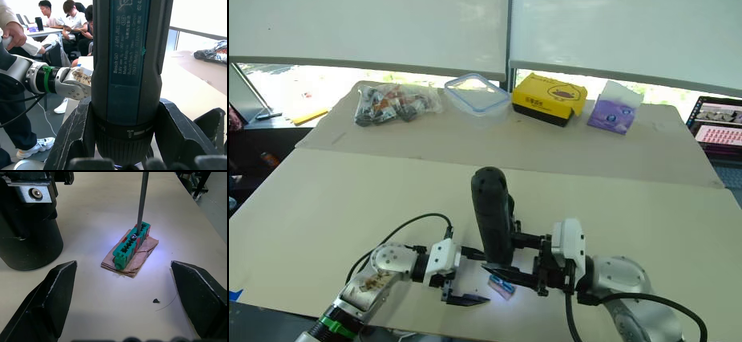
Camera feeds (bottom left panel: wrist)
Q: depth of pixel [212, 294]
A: 6.2 centimetres
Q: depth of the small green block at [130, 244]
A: 10.5 centimetres
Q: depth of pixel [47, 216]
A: 8.7 centimetres
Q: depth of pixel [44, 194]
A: 6.6 centimetres
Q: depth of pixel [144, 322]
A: 7.9 centimetres
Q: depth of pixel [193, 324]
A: 7.3 centimetres
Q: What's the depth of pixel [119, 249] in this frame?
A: 9.8 centimetres
